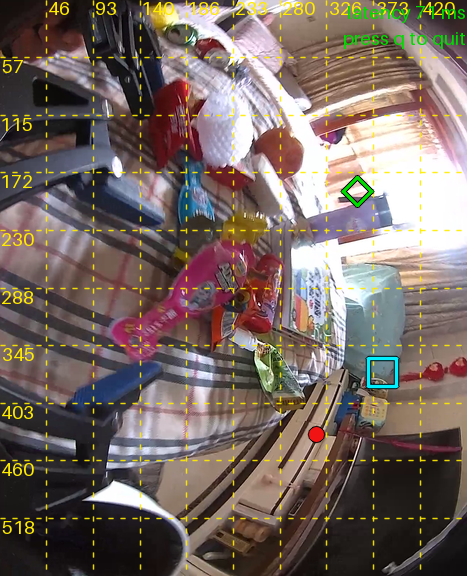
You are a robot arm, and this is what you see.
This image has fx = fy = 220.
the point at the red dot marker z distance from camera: 91.6 centimetres
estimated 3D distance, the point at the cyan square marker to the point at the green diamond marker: 287.0 centimetres
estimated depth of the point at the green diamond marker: 277.5 centimetres
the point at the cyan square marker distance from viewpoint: 124.5 centimetres
